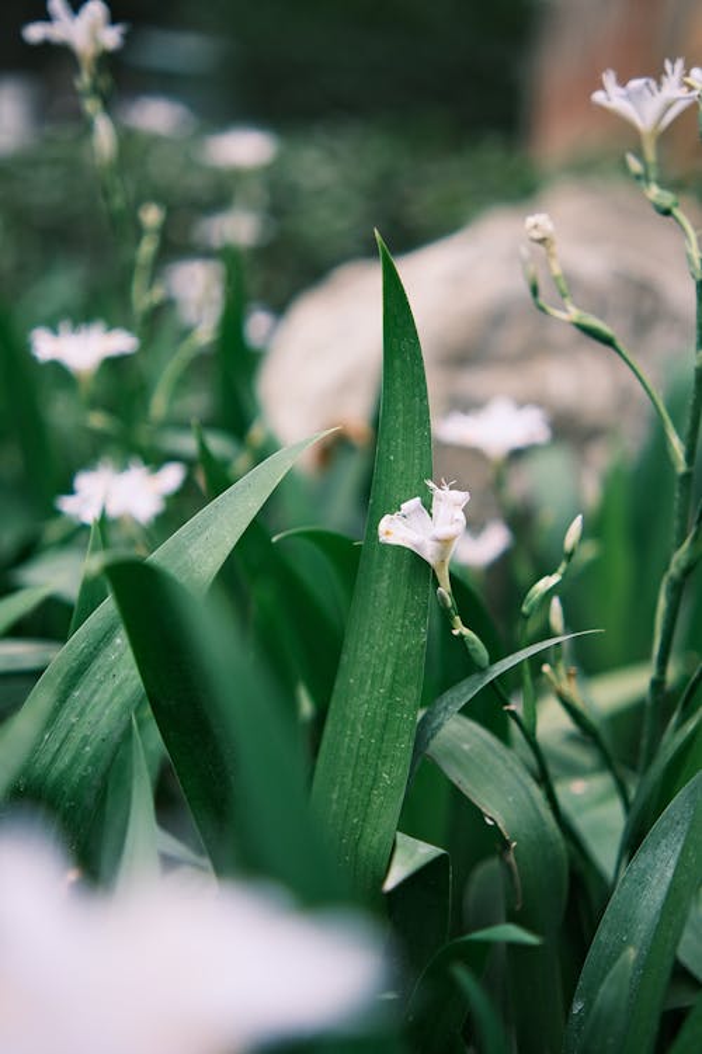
Taking depth into account, what's the distance between the green leaf @ (381,628) and the surface at (191,672)?
(A) 2.3 in (B) 3.2 in
B
What is the distance between the camera and the gray rock @ (500,325)?
(A) 256.2 in (B) 48.6 in (C) 84.6 in (D) 147.2 in
B
I want to know how far the surface at (521,905) is from the camera.
(A) 42.3 in (B) 27.1 in (C) 66.1 in
B
Which is at less depth: the surface at (478,835) or the green leaf @ (381,628)?
(A) the surface at (478,835) (B) the green leaf @ (381,628)
B
Measure the surface at (521,905) to the gray rock @ (500,325), straight line.
(A) 93.5 in (B) 25.0 in (C) 48.4 in (D) 12.9 in
B
The surface at (191,672) — depth?
(A) 14.9 in (B) 9.1 in (C) 24.4 in
C
